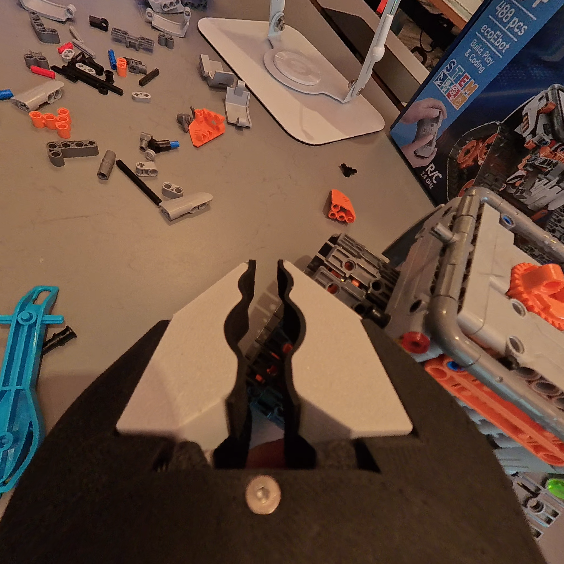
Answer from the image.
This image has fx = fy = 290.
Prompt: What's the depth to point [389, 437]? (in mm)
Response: roughly 63 mm

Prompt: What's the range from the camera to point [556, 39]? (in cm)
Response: roughly 24.9 cm

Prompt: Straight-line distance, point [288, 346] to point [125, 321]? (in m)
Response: roughly 0.099 m

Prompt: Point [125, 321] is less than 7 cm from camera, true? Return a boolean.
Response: false

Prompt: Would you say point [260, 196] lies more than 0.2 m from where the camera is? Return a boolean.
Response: true

